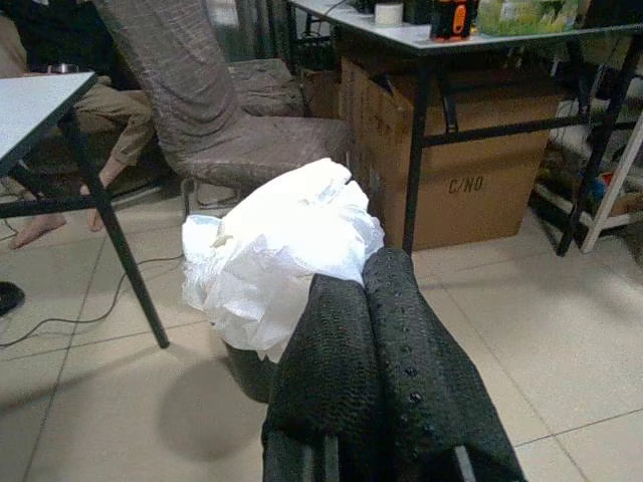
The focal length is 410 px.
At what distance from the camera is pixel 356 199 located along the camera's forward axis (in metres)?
0.113

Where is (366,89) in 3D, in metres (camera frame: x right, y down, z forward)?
(0.126, -0.486, 1.317)

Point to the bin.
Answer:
(249, 369)

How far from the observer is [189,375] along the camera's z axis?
1.010m

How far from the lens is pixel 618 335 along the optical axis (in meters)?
1.049

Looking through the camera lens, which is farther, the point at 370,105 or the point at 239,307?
the point at 370,105

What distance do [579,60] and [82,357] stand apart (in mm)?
1455

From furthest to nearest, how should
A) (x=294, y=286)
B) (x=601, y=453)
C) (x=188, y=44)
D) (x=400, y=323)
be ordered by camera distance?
1. (x=188, y=44)
2. (x=601, y=453)
3. (x=294, y=286)
4. (x=400, y=323)

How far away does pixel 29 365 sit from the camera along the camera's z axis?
1048mm

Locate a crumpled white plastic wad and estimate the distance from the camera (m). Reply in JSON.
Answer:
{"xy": [285, 246], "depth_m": 0.096}

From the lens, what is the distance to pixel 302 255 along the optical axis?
9.3 cm

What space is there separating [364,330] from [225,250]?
0.206ft

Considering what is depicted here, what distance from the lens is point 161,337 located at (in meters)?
1.057

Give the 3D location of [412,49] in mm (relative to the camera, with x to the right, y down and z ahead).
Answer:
(172, -388, 828)

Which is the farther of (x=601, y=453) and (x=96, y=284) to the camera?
(x=96, y=284)

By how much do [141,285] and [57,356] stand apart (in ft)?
1.154

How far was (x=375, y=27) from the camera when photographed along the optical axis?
3.425 ft

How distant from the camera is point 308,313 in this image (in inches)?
2.90

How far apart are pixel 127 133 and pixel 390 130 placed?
94.7 centimetres
